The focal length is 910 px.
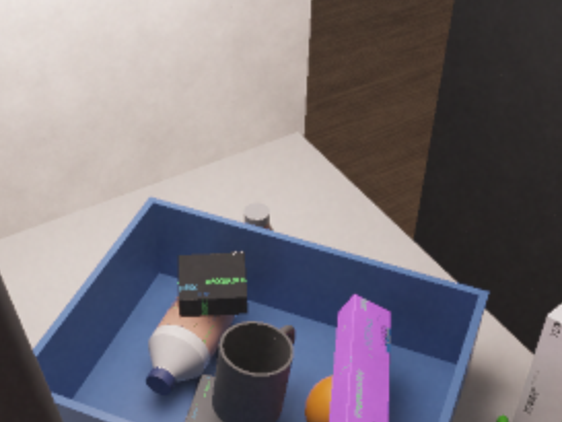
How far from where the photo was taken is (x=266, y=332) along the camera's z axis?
0.935 metres

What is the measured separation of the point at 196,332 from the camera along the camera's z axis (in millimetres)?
980

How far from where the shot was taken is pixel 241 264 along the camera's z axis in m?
1.006

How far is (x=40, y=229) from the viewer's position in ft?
3.919

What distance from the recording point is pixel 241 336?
3.075ft

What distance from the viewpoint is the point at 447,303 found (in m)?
0.985

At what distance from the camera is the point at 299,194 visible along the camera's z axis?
4.139 feet

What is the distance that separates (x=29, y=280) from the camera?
44.22 inches
